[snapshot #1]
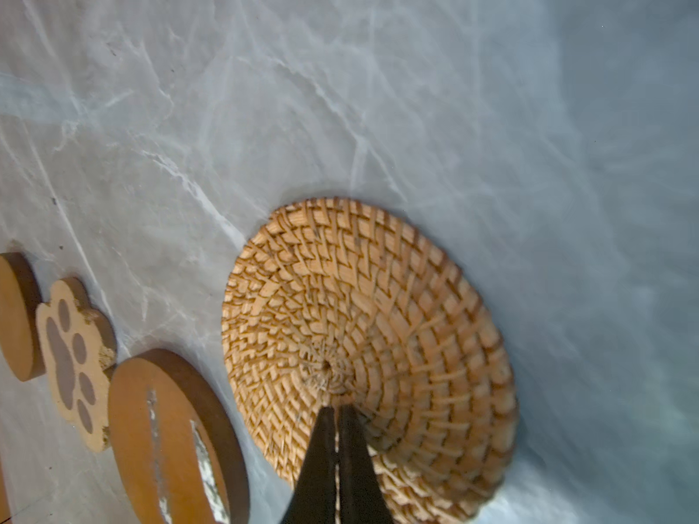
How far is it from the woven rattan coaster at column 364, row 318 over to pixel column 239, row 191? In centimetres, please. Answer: 6.9
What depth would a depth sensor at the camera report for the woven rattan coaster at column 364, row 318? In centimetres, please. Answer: 9.1
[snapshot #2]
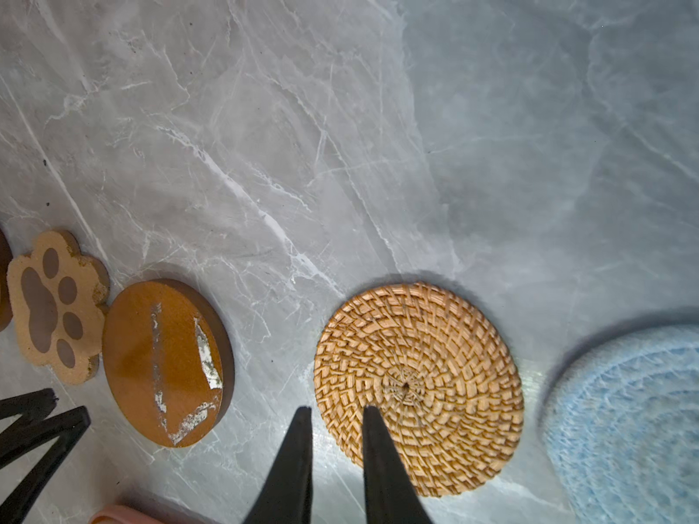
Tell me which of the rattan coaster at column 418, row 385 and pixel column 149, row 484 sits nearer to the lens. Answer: rattan coaster at column 418, row 385
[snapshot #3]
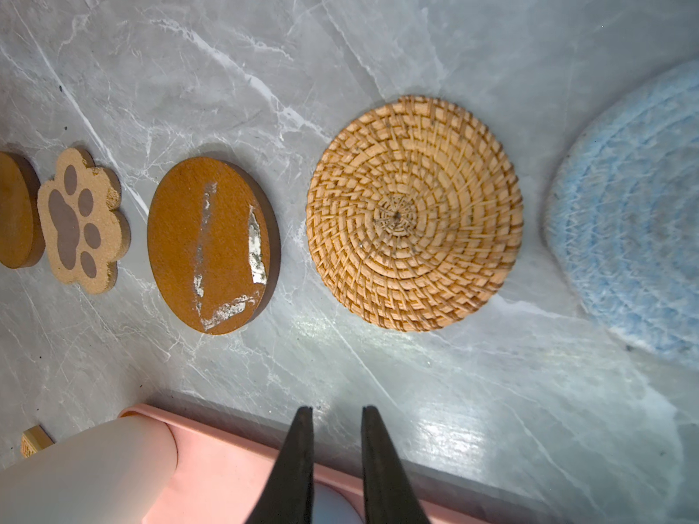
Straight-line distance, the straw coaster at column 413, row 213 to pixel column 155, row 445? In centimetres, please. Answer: 25.1
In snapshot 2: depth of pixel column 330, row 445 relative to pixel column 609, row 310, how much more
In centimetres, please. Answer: 4.7
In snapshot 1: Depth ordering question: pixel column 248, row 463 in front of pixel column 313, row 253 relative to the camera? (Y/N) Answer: N
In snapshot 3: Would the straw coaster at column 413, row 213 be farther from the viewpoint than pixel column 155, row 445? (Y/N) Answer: N
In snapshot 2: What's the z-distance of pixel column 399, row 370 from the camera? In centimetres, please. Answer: 15.7
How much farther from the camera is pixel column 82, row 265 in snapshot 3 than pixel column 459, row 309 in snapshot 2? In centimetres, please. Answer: 10.9
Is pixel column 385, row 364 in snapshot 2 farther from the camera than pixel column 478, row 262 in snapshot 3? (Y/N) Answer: Y
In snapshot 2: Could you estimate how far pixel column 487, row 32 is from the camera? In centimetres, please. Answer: 13.3
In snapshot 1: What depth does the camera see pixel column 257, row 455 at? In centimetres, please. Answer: 13.1
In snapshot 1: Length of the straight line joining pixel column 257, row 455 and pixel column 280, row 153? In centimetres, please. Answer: 12.1
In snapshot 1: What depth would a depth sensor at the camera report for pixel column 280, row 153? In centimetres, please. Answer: 10.4
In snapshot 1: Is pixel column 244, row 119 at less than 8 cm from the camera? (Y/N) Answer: N
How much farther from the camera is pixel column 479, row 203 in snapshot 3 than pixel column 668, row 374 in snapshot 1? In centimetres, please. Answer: 6.7
